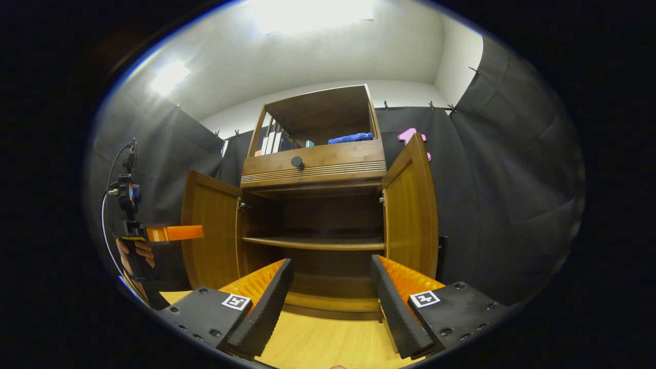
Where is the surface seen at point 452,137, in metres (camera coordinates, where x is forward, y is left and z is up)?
(0.932, -0.939, 0.442)

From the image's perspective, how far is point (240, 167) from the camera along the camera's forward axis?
1.232 metres

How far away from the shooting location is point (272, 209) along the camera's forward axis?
0.867 meters

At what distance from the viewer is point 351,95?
2.567 feet

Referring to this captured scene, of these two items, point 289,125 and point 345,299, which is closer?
point 345,299

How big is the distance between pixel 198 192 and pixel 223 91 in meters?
2.165

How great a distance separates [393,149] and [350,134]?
0.322m

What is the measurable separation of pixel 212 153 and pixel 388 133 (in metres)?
1.482

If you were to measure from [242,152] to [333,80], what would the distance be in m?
1.607

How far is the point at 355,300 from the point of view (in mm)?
650

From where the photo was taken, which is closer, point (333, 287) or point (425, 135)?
point (333, 287)

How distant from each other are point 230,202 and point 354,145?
564mm

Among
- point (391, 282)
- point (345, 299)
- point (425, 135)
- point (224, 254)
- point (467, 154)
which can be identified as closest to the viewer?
point (391, 282)

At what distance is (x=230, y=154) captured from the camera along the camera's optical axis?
1310 mm

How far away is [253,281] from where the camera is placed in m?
0.095

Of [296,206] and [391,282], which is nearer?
[391,282]

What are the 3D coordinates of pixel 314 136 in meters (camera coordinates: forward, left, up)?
(1.109, 0.104, 0.415)

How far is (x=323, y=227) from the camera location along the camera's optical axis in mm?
891

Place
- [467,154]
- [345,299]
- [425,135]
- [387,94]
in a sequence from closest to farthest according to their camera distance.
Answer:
1. [345,299]
2. [467,154]
3. [425,135]
4. [387,94]

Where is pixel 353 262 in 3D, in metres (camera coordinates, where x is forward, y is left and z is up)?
(0.789, -0.131, -0.448)

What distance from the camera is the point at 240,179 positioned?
1.203 meters

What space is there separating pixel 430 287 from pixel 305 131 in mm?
1229

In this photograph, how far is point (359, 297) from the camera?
0.674 m
